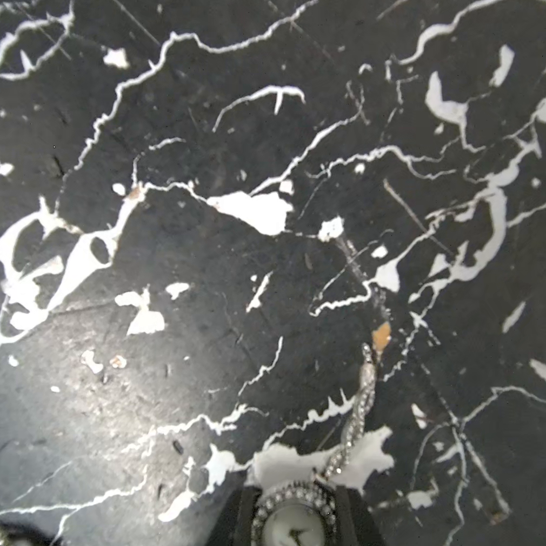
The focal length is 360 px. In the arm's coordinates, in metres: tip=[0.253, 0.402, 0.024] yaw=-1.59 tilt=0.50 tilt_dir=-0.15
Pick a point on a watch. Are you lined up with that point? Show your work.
Watch: at (292, 535)
Going straight down, the gripper lands at: (317, 509)
Offset right in the picture ≈ -0.007 m
Offset up in the picture ≈ -0.003 m
Picture right, in the arm's axes = (cos(yaw), sin(yaw)) = (cos(-1.59), sin(-1.59)) = (-0.019, -1.000)
Picture up, in the arm's axes = (-sin(yaw), cos(yaw)) = (1.000, -0.019)
Move = offset right × picture right + offset up × picture up = -0.007 × (-0.019, -1.000) + (-0.003) × (1.000, -0.019) = (-0.003, 0.007) m
New position = tip + move = (0.253, 0.402) + (-0.003, 0.007) = (0.250, 0.409) m
Length of the move = √((-0.003)² + 0.007²) = 0.008 m
Lined up (within 0.02 m)? 0.008 < 0.02, so yes
